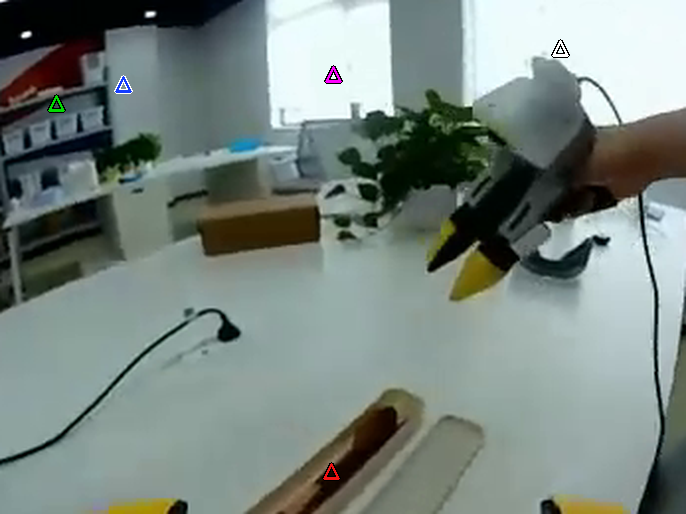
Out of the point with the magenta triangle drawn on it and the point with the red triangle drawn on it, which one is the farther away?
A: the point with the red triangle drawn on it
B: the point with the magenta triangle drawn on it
B
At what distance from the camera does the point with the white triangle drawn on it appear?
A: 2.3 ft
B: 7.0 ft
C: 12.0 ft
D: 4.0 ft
B
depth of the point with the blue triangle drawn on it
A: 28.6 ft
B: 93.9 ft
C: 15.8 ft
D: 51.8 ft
C
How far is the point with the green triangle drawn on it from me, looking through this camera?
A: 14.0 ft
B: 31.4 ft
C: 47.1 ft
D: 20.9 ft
A
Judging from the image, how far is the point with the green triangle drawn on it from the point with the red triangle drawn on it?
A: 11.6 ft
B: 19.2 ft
B
